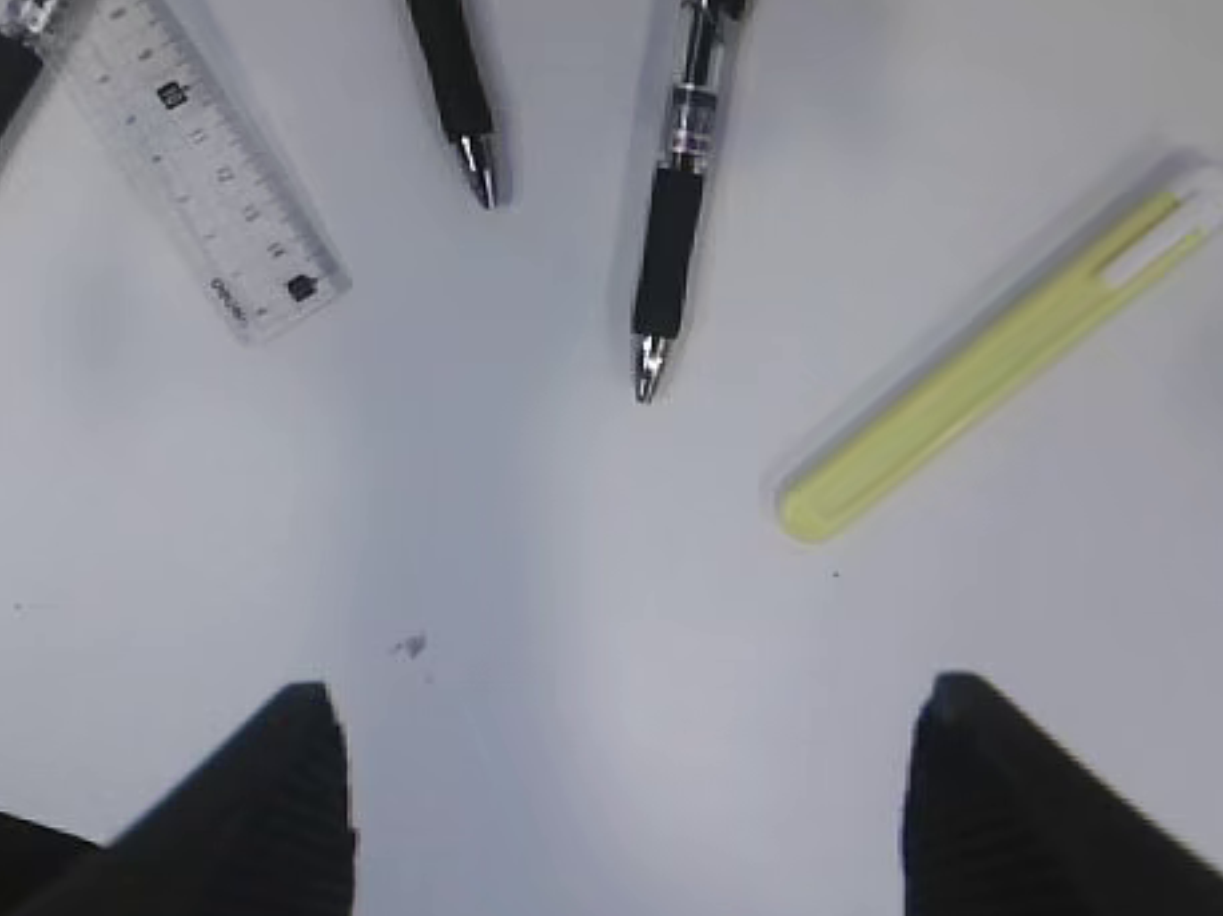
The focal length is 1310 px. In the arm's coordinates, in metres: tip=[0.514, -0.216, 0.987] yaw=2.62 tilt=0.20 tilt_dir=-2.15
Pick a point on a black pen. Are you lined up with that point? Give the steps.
Black pen: at (716, 9)
Where the gripper would land: (598, 365)
Error right in the picture ≈ 0.028 m
Error up in the picture ≈ 0.080 m
Picture right, in the arm's axes = (cos(yaw), sin(yaw)) = (cos(2.62), sin(2.62)) = (-0.867, 0.498)
Picture up, in the arm's axes = (-sin(yaw), cos(yaw)) = (-0.498, -0.867)
Move = error right × picture right + error up × picture up = 0.028 × (-0.867, 0.498) + 0.080 × (-0.498, -0.867) = (-0.064, -0.055) m
New position = tip + move = (0.514, -0.216) + (-0.064, -0.055) = (0.450, -0.271) m
Distance to move = √((-0.064)² + (-0.055)²) = 0.084 m
Lined up (within 0.02 m)? 0.084 ≥ 0.02, so no
